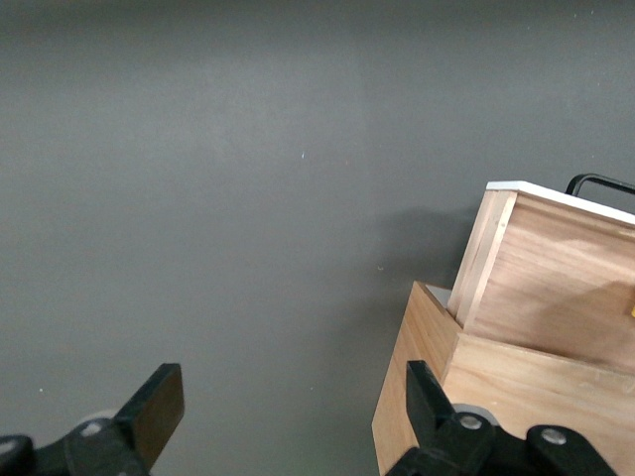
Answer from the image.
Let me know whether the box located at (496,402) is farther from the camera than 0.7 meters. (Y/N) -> N
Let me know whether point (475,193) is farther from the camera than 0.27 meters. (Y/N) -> Y
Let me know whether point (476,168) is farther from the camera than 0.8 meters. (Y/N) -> N
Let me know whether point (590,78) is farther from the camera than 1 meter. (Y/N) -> N
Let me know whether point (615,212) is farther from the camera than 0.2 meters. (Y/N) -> Y
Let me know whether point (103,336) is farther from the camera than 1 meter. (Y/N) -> N
